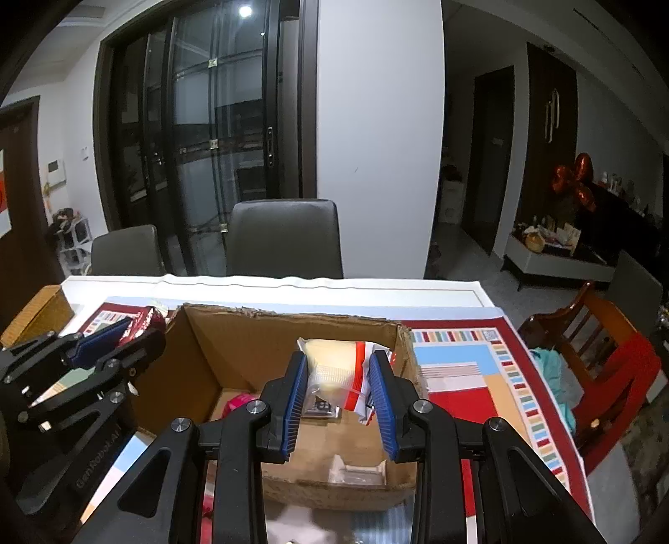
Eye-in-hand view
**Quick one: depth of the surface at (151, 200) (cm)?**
134.0 cm.

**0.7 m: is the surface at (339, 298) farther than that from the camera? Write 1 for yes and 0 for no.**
0

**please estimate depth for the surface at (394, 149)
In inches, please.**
41.4 in.

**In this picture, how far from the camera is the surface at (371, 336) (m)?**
0.236 m.

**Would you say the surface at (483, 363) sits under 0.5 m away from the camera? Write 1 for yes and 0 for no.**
1

